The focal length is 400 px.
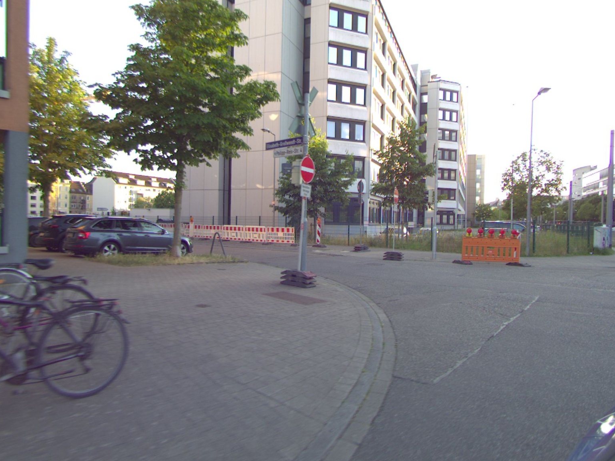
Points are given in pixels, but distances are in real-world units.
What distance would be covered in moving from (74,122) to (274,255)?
28.2 feet

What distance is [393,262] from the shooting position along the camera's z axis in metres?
15.1

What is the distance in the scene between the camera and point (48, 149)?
2085 cm

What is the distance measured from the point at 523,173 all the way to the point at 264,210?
19300mm

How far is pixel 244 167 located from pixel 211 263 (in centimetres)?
2301

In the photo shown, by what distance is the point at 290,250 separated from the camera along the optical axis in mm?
19628

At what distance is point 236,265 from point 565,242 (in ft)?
55.5

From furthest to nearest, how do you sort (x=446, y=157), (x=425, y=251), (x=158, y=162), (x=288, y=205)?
(x=446, y=157)
(x=288, y=205)
(x=425, y=251)
(x=158, y=162)

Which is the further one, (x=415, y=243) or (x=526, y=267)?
(x=415, y=243)

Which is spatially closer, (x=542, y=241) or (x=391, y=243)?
(x=542, y=241)

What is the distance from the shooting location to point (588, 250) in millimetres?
21140

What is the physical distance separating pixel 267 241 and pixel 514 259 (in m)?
13.7

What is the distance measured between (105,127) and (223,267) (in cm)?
534

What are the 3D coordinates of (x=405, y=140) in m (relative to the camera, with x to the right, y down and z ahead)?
(5.78, -5.14, 23.91)

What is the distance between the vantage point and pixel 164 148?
12.2 metres

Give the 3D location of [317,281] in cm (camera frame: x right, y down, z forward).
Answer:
(22, 120, 980)

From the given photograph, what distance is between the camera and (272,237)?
2458 cm

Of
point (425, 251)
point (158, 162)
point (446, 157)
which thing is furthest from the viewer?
point (446, 157)

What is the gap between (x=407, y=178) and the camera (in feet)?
80.8

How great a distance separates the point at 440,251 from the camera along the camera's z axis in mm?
19367

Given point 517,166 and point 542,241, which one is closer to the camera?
point 542,241

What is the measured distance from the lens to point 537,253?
1926cm

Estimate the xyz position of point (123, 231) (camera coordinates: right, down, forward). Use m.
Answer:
(-6.32, 0.04, 13.37)
